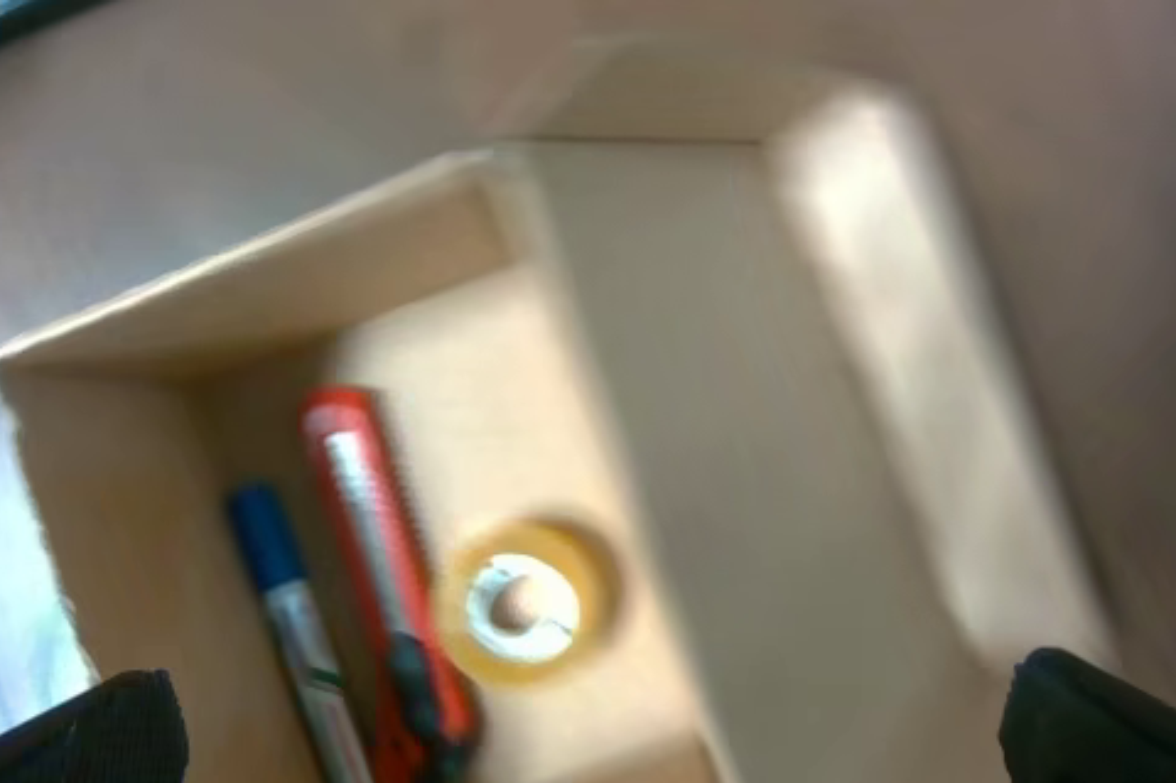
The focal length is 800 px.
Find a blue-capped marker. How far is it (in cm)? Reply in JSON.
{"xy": [259, 519], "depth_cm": 28.7}
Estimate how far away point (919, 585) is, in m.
0.275
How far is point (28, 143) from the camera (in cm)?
30.0
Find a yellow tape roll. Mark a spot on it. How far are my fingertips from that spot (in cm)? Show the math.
Where the fingertips would meet: at (563, 731), depth ≈ 9.5 cm
Yellow tape roll: at (519, 597), depth ≈ 28.1 cm
Ahead = object depth - fingertip depth = 28.1 - 9.5 = 18.6 cm
Right of the fingertips ≈ -1.6 cm
Down from the fingertips ≈ 2.1 cm
Distance = √(ahead² + right² + down²) = √(18.6² + (-1.6)² + 2.1²) = 18.8 cm
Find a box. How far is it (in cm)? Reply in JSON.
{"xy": [651, 303], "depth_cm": 22.3}
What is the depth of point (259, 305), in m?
0.230
